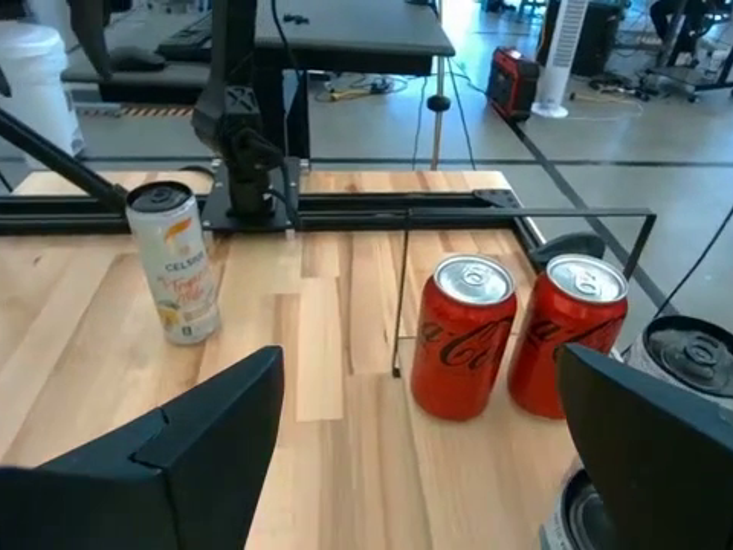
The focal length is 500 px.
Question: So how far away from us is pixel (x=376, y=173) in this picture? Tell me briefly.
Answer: About 826 mm from the camera.

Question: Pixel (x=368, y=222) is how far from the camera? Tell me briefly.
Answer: Roughly 683 mm from the viewpoint.

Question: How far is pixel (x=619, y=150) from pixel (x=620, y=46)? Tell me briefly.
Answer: Close to 1902 mm.

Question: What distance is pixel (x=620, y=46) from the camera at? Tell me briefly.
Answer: Maybe 4293 mm.

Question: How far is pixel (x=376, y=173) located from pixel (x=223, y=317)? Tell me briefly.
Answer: Close to 396 mm.

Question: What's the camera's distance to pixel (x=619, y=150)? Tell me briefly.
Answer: 3025 mm, roughly.

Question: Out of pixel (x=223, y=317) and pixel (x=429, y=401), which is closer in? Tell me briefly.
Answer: The nearer one is pixel (x=429, y=401).

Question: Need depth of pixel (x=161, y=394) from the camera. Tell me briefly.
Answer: 455 mm.

